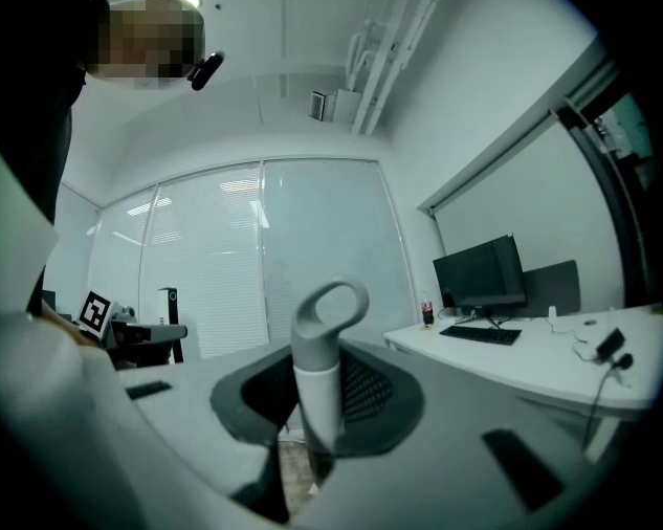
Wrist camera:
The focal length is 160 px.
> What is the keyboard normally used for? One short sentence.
It is used for typing on a computer.
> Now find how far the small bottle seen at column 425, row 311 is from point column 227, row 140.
2.450 metres
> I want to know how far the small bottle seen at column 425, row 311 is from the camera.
1.046 metres
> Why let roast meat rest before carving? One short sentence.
Resting helps the meat keep its juices when it is cut.
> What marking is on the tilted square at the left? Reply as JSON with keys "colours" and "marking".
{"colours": ["black", "white"], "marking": "blocky square marker pattern"}
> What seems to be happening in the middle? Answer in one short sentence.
A gripper seems to be holding a pale cylinder with a loop on top.
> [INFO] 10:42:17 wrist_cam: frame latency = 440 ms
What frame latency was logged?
440 ms
